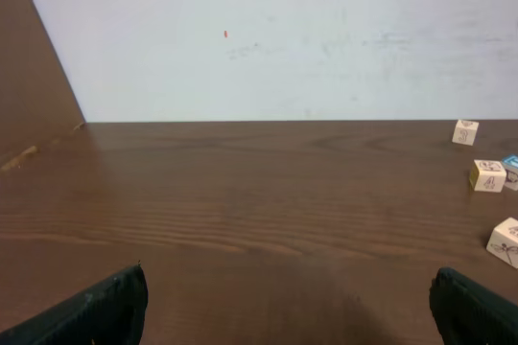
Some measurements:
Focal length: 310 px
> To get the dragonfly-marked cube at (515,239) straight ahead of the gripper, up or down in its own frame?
Down.
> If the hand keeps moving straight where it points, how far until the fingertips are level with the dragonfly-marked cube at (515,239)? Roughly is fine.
Roughly 16 centimeters.
